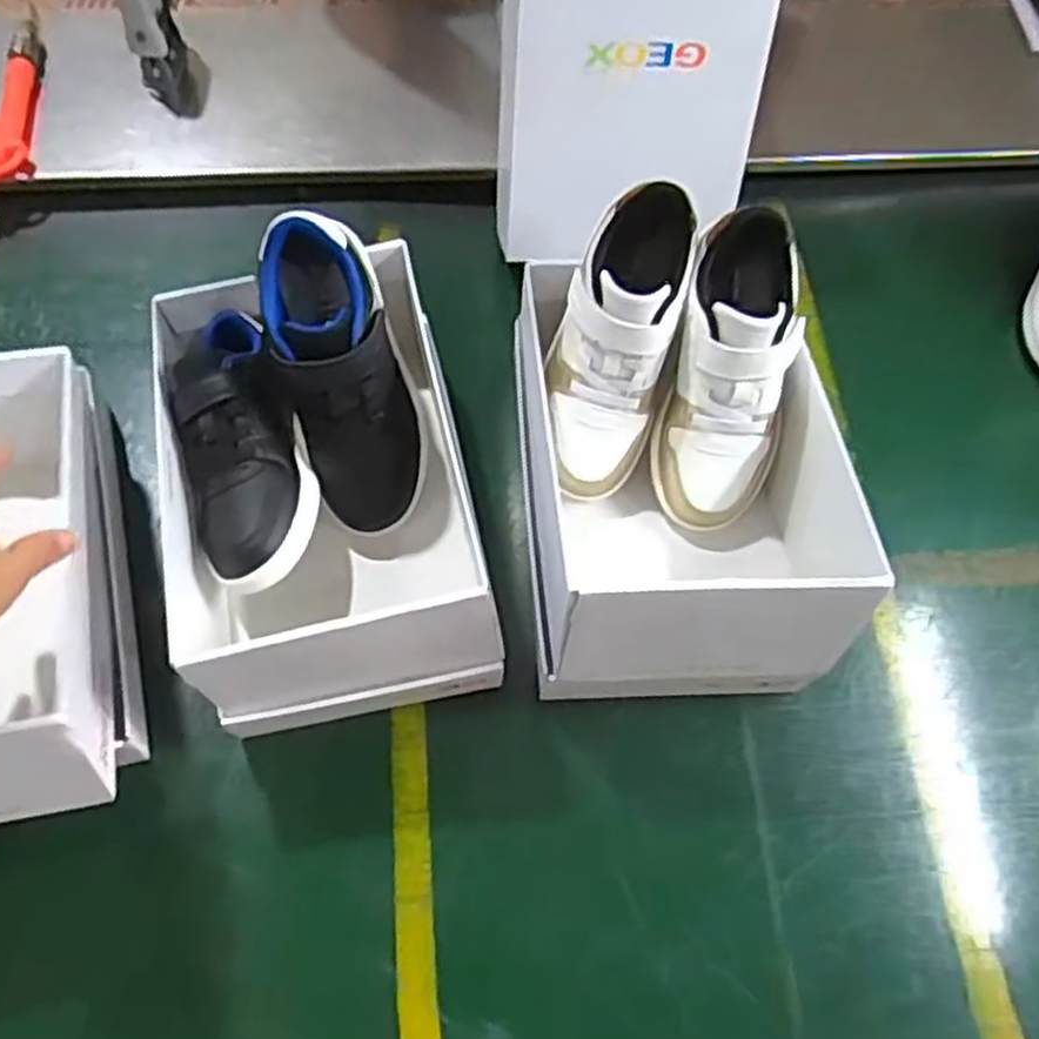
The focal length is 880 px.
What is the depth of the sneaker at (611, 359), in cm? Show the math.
Edge pixels: (663, 179), (573, 499)
Real span across the line of sight ≈ 22.1 cm
Span in pixels = √((663 − 573)² + (499 − 179)²) = 332 px
Distance from the camera = focal length × real span ÷ span in pixels = 880 × 22.1 ÷ 332 = 58.6 cm
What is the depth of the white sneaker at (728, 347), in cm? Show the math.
Edge pixels: (771, 205), (695, 530)
Real span across the line of sight ≈ 22.1 cm
Span in pixels = √((771 − 695)² + (530 − 205)²) = 334 px
Distance from the camera = focal length × real span ÷ span in pixels = 880 × 22.1 ÷ 334 = 58.2 cm
